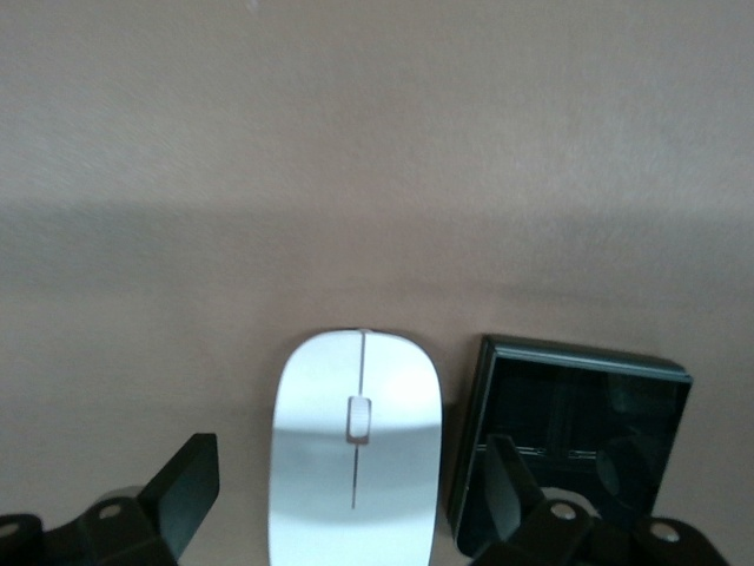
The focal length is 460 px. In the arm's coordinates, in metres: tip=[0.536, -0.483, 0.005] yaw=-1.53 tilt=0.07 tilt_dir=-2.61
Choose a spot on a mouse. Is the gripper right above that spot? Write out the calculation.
Mouse: at (357, 419)
Going straight down, the gripper lands at: (352, 460)
Offset right in the picture ~ 0.003 m
Offset up in the picture ~ 0.021 m
Picture right, in the arm's axes = (cos(yaw), sin(yaw)) = (cos(-1.53), sin(-1.53)) = (0.041, -0.999)
Picture up, in the arm's axes = (-sin(yaw), cos(yaw)) = (0.999, 0.041)
Move = offset right * picture right + offset up * picture up = 0.003 * (0.041, -0.999) + 0.021 * (0.999, 0.041) = (0.021, -0.002) m
New position = tip + move = (0.536, -0.483) + (0.021, -0.002) = (0.557, -0.485) m
Distance to move = sqrt(0.021**2 + (-0.002)**2) = 0.021 m
Lined up (within 0.02 m)? 0.021 >= 0.02, so no
